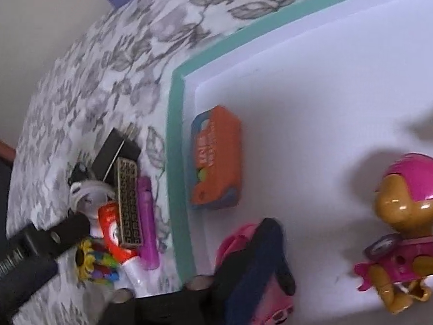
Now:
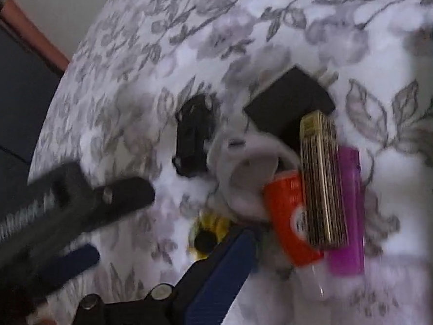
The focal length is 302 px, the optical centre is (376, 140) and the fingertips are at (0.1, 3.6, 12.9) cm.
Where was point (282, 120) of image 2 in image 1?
[105, 168]
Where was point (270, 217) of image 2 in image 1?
[103, 234]
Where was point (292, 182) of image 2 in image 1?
[107, 208]
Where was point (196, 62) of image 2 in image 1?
[82, 138]
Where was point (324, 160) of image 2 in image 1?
[121, 190]
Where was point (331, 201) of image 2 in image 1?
[123, 216]
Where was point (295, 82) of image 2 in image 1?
[111, 140]
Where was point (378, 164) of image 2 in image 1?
[161, 184]
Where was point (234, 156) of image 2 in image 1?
[75, 199]
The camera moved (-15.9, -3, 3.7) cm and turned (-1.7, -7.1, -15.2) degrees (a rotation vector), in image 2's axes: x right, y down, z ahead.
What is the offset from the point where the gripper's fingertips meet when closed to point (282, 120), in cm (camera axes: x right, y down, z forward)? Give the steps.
Same point in image 1: (105, 168)
Lens distortion: too large to triangulate
Depth by eye ≈ 18.0 cm
Right of the camera ≈ -5.8 cm
Down from the camera ≈ -1.3 cm
From the fingertips = (right, down, depth) - fingertips = (-5.8, -1.3, 18.0) - (0.1, 3.6, 12.9) = (-5.9, -4.9, 5.1) cm
Is that point where the fingertips would close? no
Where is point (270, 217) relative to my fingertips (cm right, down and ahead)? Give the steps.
Same point in image 1: (103, 234)
Lens distortion: too large to triangulate
Depth by eye ≈ 15.9 cm
Right of the camera ≈ -6.0 cm
Down from the camera ≈ 4.4 cm
From the fingertips = (right, down, depth) - fingertips = (-6.0, 4.4, 15.9) - (0.1, 3.6, 12.9) = (-6.1, 0.8, 3.0) cm
Is that point where the fingertips would close? no
